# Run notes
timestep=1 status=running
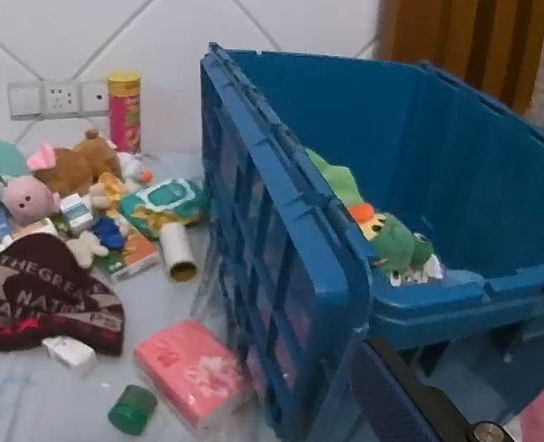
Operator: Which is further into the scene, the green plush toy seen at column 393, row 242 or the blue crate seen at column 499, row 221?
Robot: The blue crate sits farther back.
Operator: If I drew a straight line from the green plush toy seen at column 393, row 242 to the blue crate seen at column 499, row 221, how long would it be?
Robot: I'd say 0.214m.
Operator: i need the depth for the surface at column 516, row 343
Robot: 0.271m from the camera.
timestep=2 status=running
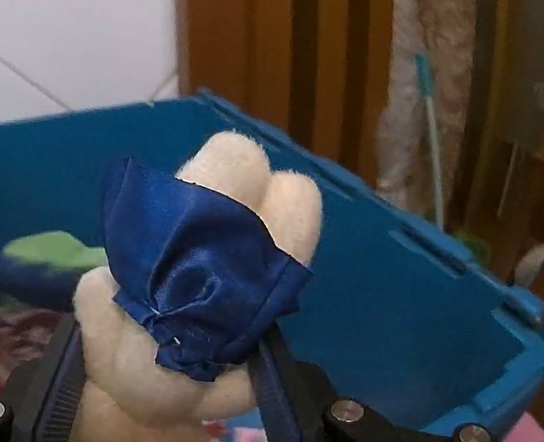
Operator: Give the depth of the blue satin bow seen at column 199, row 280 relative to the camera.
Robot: 0.094m.
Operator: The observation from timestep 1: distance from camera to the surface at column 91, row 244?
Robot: 0.603m or so.
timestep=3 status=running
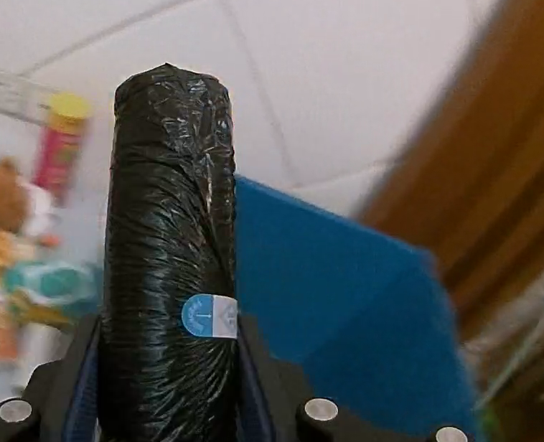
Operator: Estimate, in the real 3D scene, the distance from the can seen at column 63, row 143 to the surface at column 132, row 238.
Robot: Approximately 0.603m.
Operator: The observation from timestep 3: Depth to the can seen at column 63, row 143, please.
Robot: Looks like 0.623m.
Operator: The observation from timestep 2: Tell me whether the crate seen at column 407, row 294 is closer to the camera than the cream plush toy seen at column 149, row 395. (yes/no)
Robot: no
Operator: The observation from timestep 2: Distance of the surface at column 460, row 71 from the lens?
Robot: 1.056m.
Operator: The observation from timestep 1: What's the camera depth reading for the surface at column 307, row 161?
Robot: The surface at column 307, row 161 sits about 0.307m away.
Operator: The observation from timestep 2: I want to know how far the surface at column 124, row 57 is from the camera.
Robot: About 0.797m.
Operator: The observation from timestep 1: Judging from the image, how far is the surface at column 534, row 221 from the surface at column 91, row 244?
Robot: Straight line: 0.616m.
